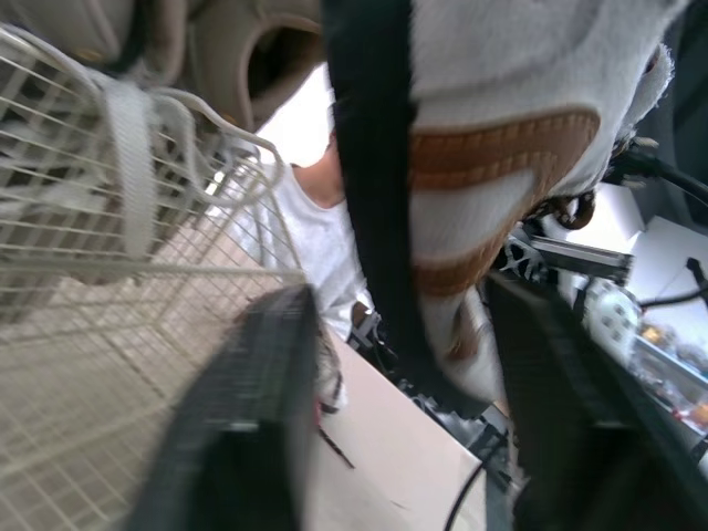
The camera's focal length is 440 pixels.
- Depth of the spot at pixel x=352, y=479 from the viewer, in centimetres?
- 39.7cm
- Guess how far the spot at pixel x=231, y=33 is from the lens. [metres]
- 0.194m
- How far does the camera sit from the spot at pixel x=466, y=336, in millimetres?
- 105mm
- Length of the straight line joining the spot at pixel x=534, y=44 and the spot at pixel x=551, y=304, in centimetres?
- 4.1cm
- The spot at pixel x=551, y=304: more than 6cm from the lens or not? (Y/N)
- Y
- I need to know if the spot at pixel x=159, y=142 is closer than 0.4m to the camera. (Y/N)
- Y
